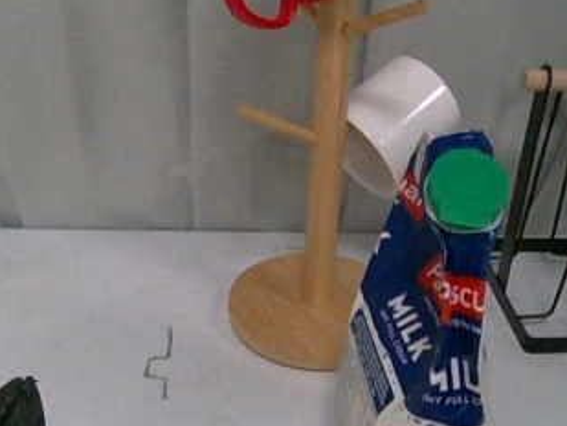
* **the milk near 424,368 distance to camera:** 309mm
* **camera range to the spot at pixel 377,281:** 363mm
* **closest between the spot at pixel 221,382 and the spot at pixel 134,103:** the spot at pixel 221,382
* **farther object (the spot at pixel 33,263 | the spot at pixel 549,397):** the spot at pixel 33,263
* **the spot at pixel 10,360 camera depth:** 480mm
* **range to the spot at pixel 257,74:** 525mm
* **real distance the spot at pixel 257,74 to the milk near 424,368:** 283mm
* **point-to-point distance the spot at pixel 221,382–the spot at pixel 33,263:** 204mm
